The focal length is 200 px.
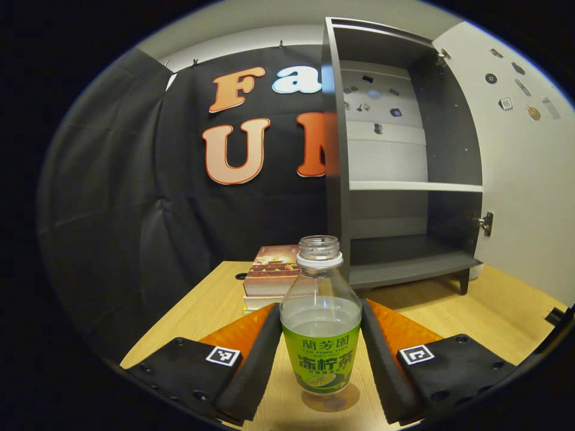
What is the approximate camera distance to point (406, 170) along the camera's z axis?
518 millimetres

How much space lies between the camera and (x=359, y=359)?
23.4 cm

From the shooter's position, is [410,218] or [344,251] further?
[410,218]

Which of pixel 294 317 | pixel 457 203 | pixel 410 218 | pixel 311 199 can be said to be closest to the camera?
pixel 294 317

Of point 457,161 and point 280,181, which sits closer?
point 457,161

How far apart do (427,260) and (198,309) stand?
1.990 feet

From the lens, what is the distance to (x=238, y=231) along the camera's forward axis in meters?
0.814

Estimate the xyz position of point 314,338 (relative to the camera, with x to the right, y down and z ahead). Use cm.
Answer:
(1.3, 8.9, 9.8)

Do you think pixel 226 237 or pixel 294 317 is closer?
pixel 294 317

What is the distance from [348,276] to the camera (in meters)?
0.326

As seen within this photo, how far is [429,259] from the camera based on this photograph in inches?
13.51

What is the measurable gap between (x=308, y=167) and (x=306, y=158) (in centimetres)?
4.0

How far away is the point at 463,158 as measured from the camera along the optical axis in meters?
0.316

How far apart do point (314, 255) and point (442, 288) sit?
0.530 m

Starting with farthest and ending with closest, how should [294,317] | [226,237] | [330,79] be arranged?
[226,237] → [330,79] → [294,317]

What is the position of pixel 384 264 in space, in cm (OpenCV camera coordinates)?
(20.9, 12.4, 36.6)

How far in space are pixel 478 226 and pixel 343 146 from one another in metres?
0.375

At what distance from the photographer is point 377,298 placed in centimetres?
41.9

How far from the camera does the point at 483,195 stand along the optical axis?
9.91 inches

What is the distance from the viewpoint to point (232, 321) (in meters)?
0.392

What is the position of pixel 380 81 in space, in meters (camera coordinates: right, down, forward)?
(0.312, -0.578, 0.484)

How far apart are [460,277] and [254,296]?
509 millimetres

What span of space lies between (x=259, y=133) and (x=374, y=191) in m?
0.525
